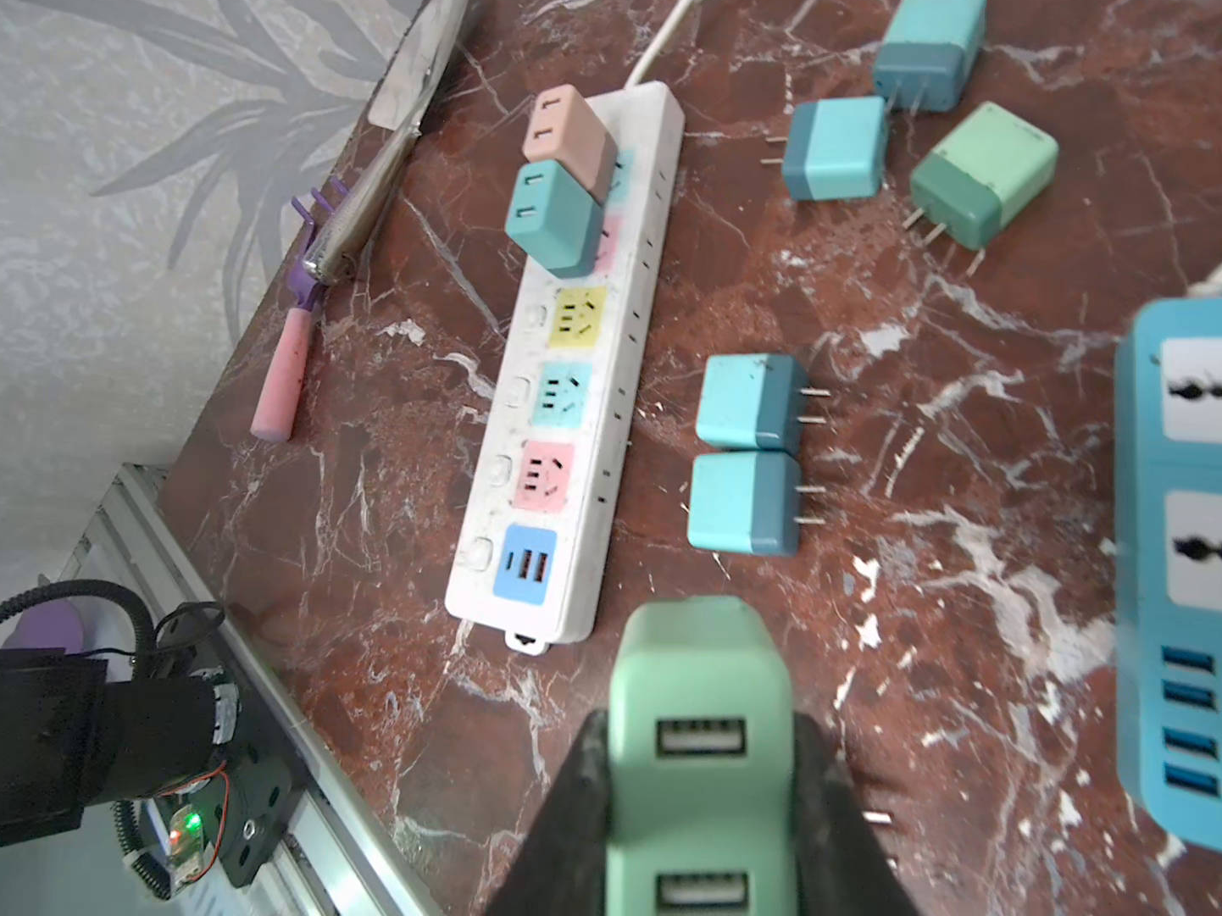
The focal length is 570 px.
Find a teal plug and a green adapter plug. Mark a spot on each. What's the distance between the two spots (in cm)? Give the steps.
Teal plug: at (553, 219), depth ~ 29.5 cm
Green adapter plug: at (700, 709), depth ~ 7.4 cm
Gap in the image plane ~ 14.8 cm
Depth gap = 29.5 - 7.4 = 22.1 cm
Total distance = sqrt(gap in the image plane**2 + depth gap**2) = sqrt(14.8**2 + 22.1**2) = 26.6 cm
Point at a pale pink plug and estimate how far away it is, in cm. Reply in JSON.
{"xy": [570, 137], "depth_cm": 30.5}
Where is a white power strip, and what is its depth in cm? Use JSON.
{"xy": [530, 550], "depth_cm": 29.2}
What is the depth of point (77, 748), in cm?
30.6
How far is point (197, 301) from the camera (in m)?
0.567
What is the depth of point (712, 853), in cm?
7.2
